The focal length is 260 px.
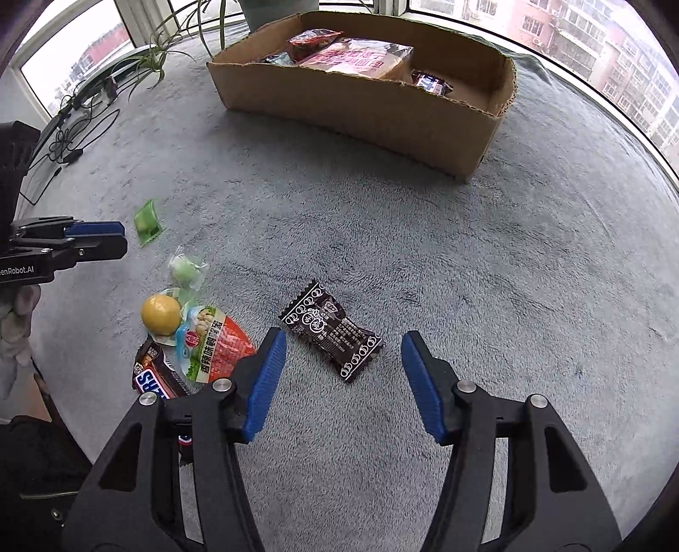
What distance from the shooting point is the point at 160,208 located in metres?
0.179

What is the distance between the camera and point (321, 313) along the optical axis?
0.135 metres

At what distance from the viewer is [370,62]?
168mm

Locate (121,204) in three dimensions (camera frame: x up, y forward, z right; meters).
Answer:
(0.065, 0.189, -0.222)

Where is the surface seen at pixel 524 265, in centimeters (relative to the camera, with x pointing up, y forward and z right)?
(0.2, 14.3, 12.2)

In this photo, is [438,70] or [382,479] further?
[438,70]

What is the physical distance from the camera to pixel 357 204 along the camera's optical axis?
16.5 centimetres

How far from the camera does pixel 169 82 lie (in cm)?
29.3

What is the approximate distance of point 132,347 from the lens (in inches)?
5.42

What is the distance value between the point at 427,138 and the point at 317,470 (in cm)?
20.9

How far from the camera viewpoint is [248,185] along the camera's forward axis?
0.584 ft

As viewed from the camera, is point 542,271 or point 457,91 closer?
point 542,271

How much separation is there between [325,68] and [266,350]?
0.217m

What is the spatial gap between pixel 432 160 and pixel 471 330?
0.117m

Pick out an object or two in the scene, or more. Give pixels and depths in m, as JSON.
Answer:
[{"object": "bread packet", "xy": [361, 57], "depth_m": 0.173}, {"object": "pale green sweet", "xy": [183, 268], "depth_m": 0.144}, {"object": "orange-green packet", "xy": [214, 342], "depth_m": 0.122}, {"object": "cardboard box", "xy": [364, 101], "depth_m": 0.145}, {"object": "yellow ball jelly", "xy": [160, 314], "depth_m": 0.130}, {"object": "black sweet wrapper", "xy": [333, 329], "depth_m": 0.131}]

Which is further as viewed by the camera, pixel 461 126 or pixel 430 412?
pixel 461 126

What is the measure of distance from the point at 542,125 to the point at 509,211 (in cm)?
17.1

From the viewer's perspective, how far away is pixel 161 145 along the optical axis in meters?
0.215
